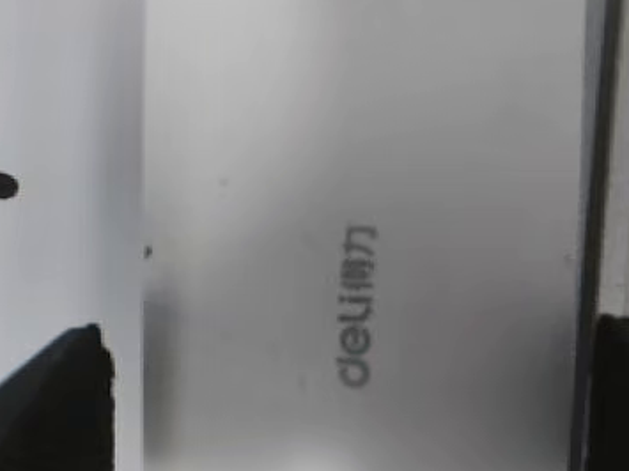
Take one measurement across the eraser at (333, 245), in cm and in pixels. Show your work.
True size ~ 6.4 cm
Endpoints: (150, 244), (579, 248)
Size in pixels = sqrt((579 - 150)**2 + (248 - 244)**2) = 429 px
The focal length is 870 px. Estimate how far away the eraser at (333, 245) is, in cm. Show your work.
Depth = focal length * true size / size in pixels = 870 * 6.4 / 429 = 13.0 cm
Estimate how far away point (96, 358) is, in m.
0.112
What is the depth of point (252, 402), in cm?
13.0
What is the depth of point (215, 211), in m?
0.129
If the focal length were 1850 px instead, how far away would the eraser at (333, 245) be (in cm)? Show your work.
Depth = focal length * true size / size in pixels = 1850 * 6.4 / 429 = 27.6 cm
